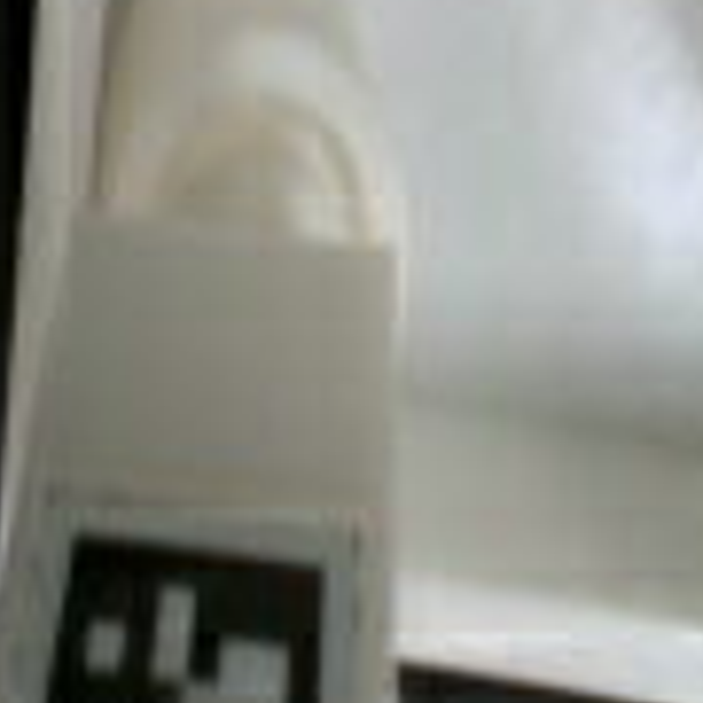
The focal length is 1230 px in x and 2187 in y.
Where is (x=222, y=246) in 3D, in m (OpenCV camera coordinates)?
(-0.012, -0.005, 0.114)

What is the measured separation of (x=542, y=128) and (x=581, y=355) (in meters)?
0.021

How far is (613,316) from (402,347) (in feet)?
0.098

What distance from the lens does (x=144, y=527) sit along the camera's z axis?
0.099 metres

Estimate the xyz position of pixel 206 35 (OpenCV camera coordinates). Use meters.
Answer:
(-0.016, -0.020, 0.136)

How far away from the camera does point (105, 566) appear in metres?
0.098

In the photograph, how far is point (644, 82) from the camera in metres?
0.166

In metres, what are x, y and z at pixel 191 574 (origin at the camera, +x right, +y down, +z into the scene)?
(-0.013, 0.010, 0.098)

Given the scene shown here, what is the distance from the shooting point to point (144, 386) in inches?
4.17

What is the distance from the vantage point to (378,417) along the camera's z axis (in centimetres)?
10.6

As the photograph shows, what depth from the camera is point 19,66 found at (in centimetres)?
15.2

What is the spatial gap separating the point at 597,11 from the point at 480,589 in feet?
0.148

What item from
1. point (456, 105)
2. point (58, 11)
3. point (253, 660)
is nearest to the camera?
point (253, 660)

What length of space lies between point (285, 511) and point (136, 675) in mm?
15

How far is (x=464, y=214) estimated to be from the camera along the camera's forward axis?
166mm

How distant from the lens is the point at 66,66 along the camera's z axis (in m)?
0.120

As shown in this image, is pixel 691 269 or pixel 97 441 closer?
pixel 97 441

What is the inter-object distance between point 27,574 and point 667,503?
10.5 cm

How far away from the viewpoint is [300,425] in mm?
105

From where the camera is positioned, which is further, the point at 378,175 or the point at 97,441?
the point at 378,175

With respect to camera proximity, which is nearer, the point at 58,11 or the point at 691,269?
the point at 58,11

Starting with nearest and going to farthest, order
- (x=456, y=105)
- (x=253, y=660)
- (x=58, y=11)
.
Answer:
(x=253, y=660), (x=58, y=11), (x=456, y=105)

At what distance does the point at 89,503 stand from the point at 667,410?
0.343 ft
